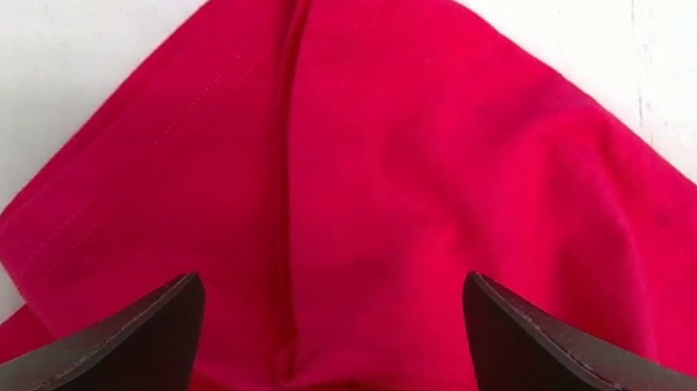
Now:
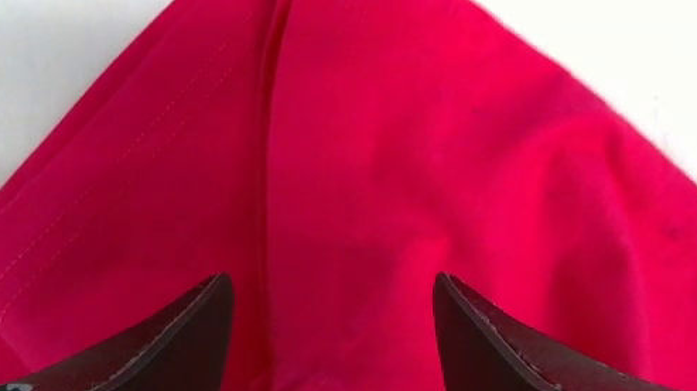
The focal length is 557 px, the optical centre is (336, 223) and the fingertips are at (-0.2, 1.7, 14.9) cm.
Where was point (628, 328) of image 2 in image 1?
[631, 305]
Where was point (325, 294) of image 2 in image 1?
[343, 275]
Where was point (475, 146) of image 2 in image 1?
[478, 139]
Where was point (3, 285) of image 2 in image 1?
[33, 267]
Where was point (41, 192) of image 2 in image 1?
[74, 179]
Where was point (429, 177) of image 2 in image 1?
[436, 168]
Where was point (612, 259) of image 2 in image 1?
[611, 244]
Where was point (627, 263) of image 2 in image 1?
[624, 248]
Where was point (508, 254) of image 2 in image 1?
[513, 241]
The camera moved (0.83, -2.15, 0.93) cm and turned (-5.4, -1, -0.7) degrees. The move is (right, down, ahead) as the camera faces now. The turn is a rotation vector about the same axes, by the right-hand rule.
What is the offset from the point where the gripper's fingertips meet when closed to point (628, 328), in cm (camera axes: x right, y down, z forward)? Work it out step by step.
Match in image 1: (631, 305)
Lens distortion: small
Without the rotation = (631, 305) rotated by (5.4, 1, 0.7) degrees = (640, 256)
Shift in y = 256 - 328 = -72 px
Pixels from centre = 256 - 223 = 33 px
Depth = (focal length × move down - pixels from centre × move ahead) / shift = (557 × (-2.15) - 33 × 0.93) / (-72) = (-1197.55 - 30.69) / (-72) = -1228.24 / (-72) = 17.1 cm
Right of the camera ≈ 9.1 cm
Down from the camera ≈ 3.3 cm
Offset = (right, down, depth) - fingertips = (9.1, 3.3, 17.1) - (-0.2, 1.7, 14.9) = (9.3, 1.6, 2.2) cm
Is that point where the fingertips would close? no
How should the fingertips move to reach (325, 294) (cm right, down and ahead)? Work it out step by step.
Match in image 1: (343, 275)
Lens distortion: small
Without the rotation = (343, 275) rotated by (5.4, 1, 0.7) degrees = (352, 223)
Shift in y = 223 - 294 = -71 px
Pixels from centre = 223 - 223 = 0 px
Depth = (focal length × move down - pixels from centre × move ahead) / shift = (557 × (-2.15) - 0 × 0.93) / (-71) = (-1197.55 - 0) / (-71) = -1197.55 / (-71) = 16.9 cm
Right of the camera = (x - centre x) × depth / focal length = (325 - 336) × 16.9 / 557 = -0.3 cm
Down from the camera = (y - centre y) × depth / focal length = (294 - 223) × 16.9 / 557 = 2.2 cm
Offset = (right, down, depth) - fingertips = (-0.3, 2.2, 16.9) - (-0.2, 1.7, 14.9) = (-0.1, 0.5, 2.0) cm
Is that point where the fingertips would close? no
